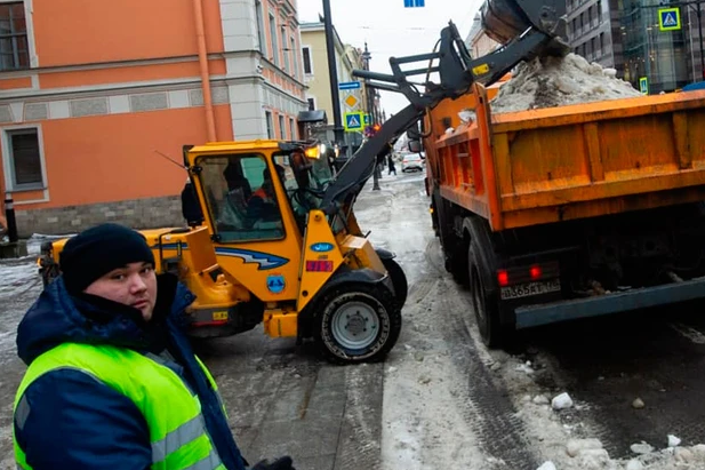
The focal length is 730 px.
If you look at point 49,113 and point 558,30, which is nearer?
point 558,30

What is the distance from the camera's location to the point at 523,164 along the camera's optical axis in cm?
513

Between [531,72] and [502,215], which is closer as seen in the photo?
[502,215]

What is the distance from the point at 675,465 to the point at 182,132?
60.1 ft

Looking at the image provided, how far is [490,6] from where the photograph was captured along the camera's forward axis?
6.78 meters

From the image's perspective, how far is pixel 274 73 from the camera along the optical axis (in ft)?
79.8

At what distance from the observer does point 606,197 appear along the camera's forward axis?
201 inches

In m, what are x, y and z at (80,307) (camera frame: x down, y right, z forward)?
(0.17, -0.65, 1.83)

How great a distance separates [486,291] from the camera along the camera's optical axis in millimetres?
5886

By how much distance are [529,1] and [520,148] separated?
1966 mm

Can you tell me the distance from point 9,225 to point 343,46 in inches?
2194

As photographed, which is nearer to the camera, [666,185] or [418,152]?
[666,185]

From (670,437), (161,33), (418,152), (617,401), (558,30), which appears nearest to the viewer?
(670,437)

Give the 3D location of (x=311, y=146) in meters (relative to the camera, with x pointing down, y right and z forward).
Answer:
(-0.82, -0.37, 6.80)

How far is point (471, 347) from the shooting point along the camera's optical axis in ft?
21.3

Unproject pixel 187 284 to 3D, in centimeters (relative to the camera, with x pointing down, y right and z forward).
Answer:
(44, -147, 676)

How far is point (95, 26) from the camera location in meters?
20.2

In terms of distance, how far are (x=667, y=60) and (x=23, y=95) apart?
55.7 metres

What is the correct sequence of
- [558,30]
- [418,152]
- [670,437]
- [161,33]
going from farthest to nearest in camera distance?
[161,33], [418,152], [558,30], [670,437]

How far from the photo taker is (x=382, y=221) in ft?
56.8

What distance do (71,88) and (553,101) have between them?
1696 centimetres

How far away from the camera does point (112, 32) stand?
66.1 feet

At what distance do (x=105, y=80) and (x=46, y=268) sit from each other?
14.5 m
